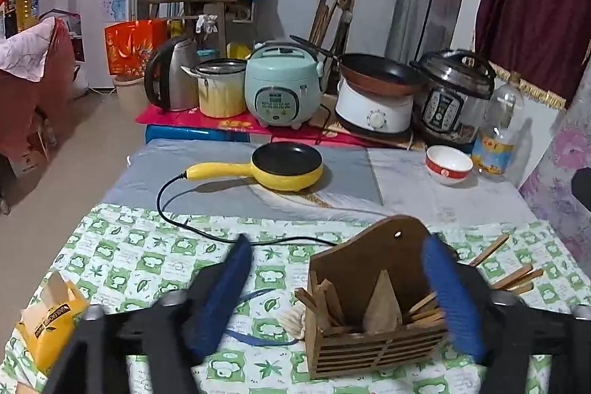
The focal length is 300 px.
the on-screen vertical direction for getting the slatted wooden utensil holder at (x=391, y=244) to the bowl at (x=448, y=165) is up
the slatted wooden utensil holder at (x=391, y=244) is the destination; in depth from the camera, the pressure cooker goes closer
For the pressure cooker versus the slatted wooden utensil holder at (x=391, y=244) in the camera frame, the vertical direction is up.
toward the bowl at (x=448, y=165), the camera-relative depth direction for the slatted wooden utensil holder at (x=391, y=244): farther
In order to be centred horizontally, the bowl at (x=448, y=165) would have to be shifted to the left.
